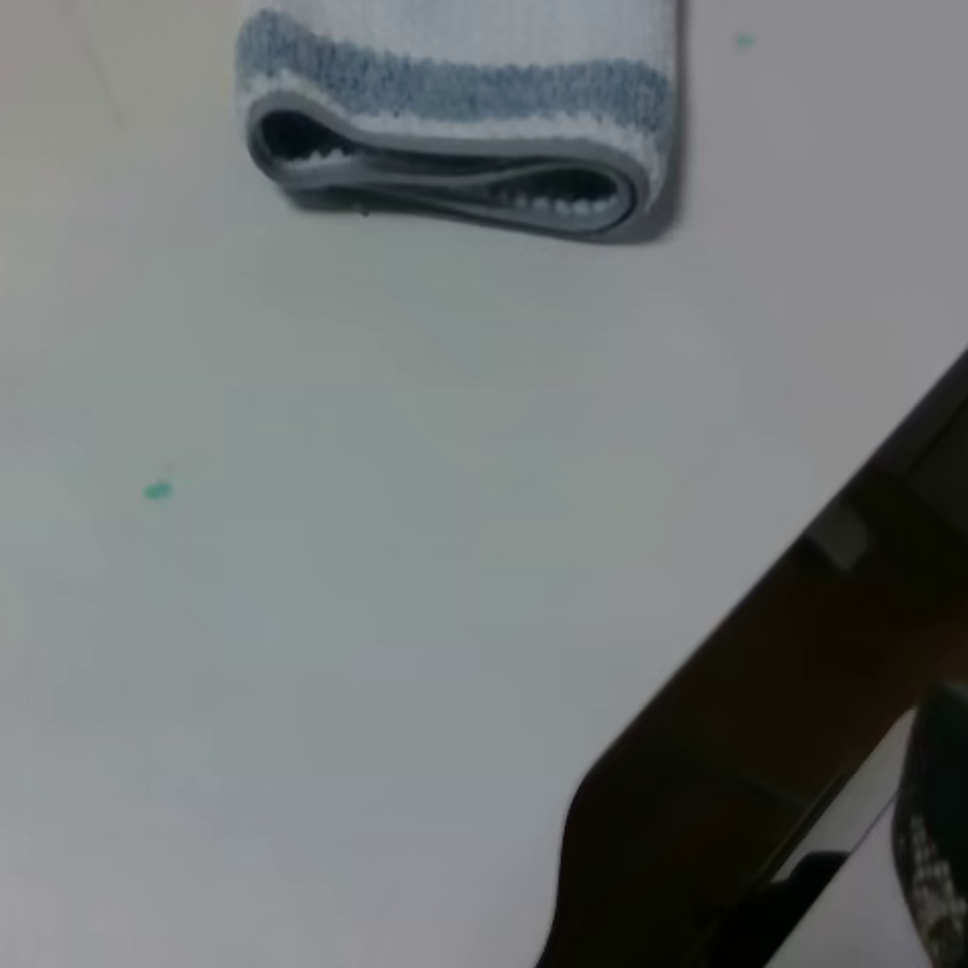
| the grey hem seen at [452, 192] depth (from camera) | 46.9 cm |
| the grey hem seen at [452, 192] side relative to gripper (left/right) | Right |
